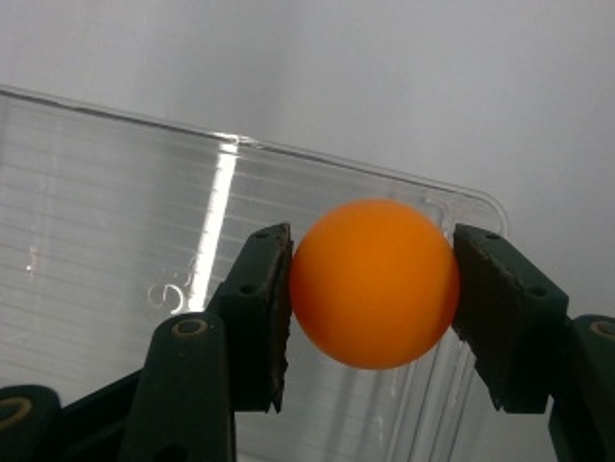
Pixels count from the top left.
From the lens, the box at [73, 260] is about 0.224 m away.
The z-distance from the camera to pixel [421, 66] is 0.185 m.
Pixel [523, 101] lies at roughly 0.179 m from the camera.
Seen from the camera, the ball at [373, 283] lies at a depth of 0.073 m.
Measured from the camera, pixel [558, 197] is 0.181 m away.
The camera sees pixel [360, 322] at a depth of 0.074 m.
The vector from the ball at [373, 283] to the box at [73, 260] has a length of 0.200 m.
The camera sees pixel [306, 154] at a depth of 0.198 m.
